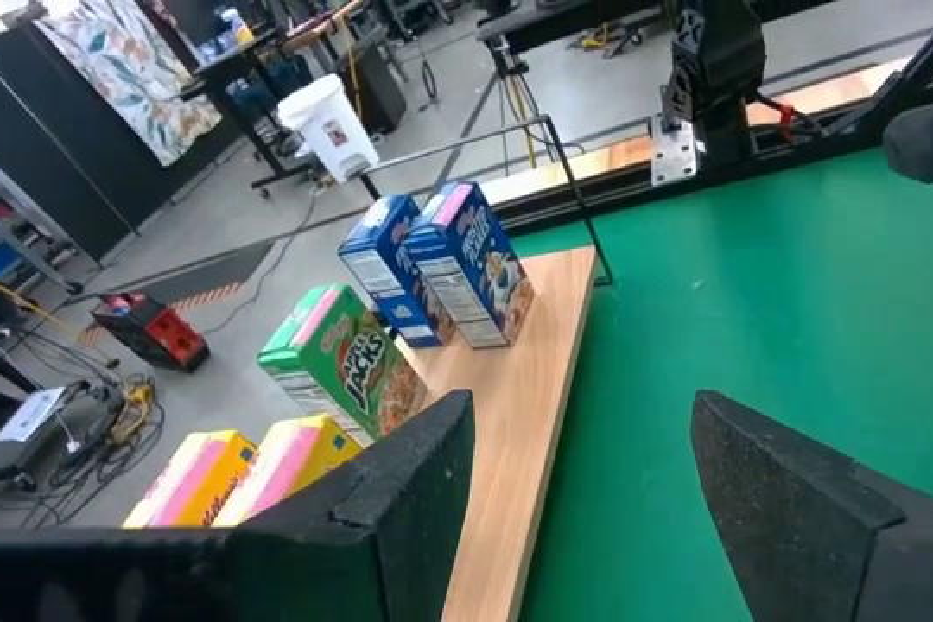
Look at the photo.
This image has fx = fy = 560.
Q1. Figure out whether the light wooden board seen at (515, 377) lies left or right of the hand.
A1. left

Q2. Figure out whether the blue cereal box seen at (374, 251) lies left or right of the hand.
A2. left

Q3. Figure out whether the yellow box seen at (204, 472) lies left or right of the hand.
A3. left

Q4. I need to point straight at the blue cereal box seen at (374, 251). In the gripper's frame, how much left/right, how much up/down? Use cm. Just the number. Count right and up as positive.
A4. -13.9, -4.8

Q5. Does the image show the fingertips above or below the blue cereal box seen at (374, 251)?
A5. below

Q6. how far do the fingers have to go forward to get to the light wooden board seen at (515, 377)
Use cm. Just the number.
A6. 30.5

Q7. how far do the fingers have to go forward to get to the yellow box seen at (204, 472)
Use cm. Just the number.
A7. 15.8

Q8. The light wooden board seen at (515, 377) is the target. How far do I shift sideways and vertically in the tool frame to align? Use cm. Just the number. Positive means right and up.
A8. -2.6, -14.2

